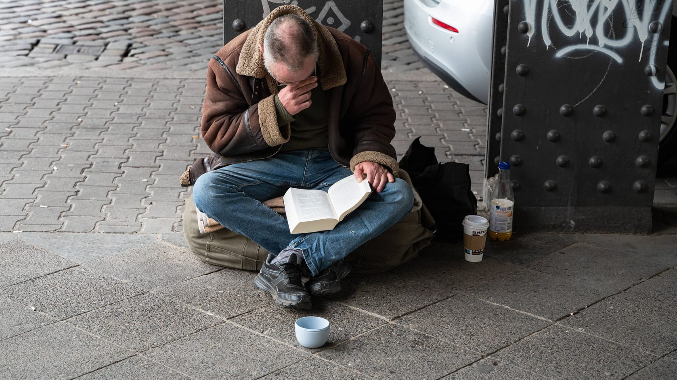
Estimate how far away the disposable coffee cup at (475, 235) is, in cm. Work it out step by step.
Opposite edges: (474, 214), (477, 262)
Actual size ~ 21.3 cm
Size in the image = sqrt((477 - 474)**2 + (262 - 214)**2) = 48 px
Focal length ~ 1630 px
Depth = focal length * actual size / size in the image = 1630 * 21.3 / 48 = 723.3 cm
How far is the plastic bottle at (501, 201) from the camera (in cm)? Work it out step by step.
Opposite edges: (504, 161), (499, 240)
Actual size ~ 37.8 cm
Size in the image = sqrt((504 - 499)**2 + (240 - 161)**2) = 79 px
Depth = focal length * actual size / size in the image = 1630 * 37.8 / 79 = 779.9 cm
